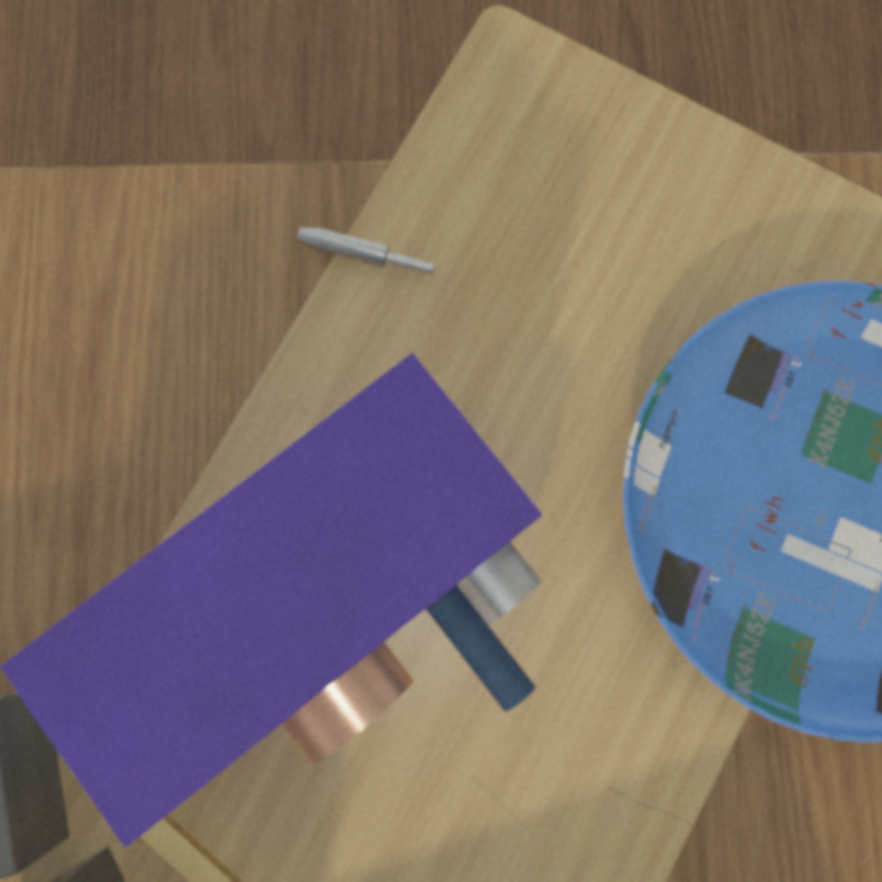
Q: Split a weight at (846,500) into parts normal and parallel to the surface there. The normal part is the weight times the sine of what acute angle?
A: 90°
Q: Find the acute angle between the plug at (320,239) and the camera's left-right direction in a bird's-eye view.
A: 15°
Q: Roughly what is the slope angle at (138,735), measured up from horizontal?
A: 0°
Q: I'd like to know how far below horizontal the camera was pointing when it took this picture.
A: 81°
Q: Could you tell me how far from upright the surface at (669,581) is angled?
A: 60°
